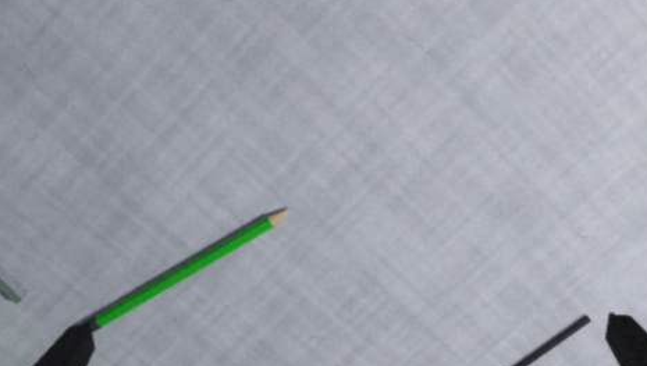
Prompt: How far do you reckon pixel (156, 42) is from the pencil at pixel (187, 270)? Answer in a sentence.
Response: The direct distance between pixel (156, 42) and the pencil at pixel (187, 270) works out to 11.6 cm.

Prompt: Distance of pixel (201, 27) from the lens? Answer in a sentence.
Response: In this image, the depth of pixel (201, 27) is roughly 35.7 cm.

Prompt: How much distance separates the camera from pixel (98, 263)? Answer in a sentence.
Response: Seen from the camera, pixel (98, 263) lies at a depth of 39.3 cm.

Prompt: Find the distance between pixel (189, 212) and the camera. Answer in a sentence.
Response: As far as I can tell, pixel (189, 212) is 38.5 cm from the camera.

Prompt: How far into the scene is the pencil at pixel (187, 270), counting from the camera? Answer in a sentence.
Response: The estimated depth of the pencil at pixel (187, 270) from the camera is 38.7 cm.

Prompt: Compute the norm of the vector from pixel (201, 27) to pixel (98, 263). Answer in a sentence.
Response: The 3D distance between pixel (201, 27) and pixel (98, 263) comes to 13.5 cm.

